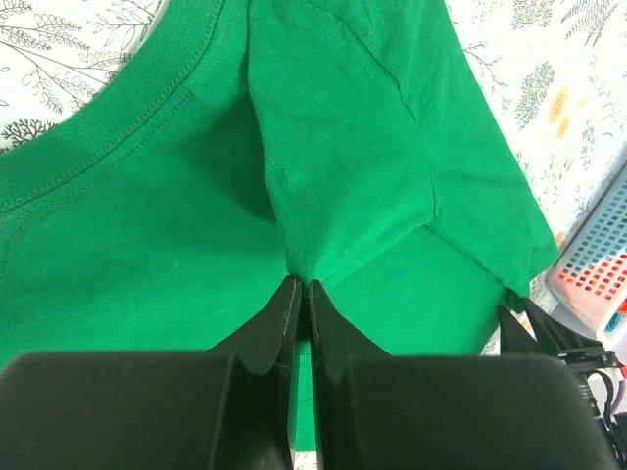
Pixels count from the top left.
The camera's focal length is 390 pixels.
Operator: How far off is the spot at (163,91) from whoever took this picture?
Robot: 16.5cm.
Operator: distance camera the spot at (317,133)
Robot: 21.3cm.
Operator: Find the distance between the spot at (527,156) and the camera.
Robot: 40.2cm.
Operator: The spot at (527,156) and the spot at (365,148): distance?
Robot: 26.0cm.
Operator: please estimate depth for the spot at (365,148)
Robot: 23.5cm.
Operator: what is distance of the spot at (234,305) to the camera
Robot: 24.9cm.
